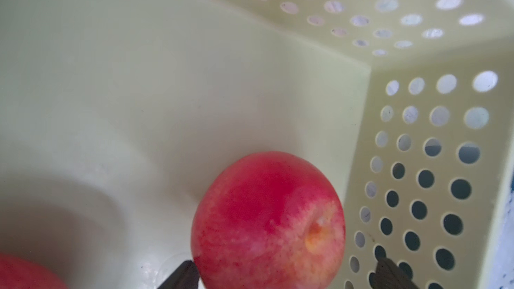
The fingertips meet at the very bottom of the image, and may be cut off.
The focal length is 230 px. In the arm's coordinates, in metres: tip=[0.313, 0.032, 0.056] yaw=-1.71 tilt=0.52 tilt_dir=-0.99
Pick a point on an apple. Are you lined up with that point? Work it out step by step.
Apple: at (269, 234)
Going straight down, the gripper lands at: (290, 274)
Error right in the picture: about -0.011 m
Error up in the picture: about 0.023 m
Picture right, in the arm's axes = (cos(yaw), sin(yaw)) = (cos(-1.71), sin(-1.71)) = (-0.139, -0.990)
Picture up, in the arm's axes = (-sin(yaw), cos(yaw)) = (0.990, -0.139)
Move = error right * picture right + error up * picture up = -0.011 * (-0.139, -0.990) + 0.023 * (0.990, -0.139) = (0.024, 0.008) m
Goal = tip + move = (0.313, 0.032) + (0.024, 0.008) = (0.337, 0.040) m
Distance to move = sqrt(0.024^2 + 0.008^2) = 0.025 m
Lined up (within 0.02 m)? 0.025 >= 0.02, so no
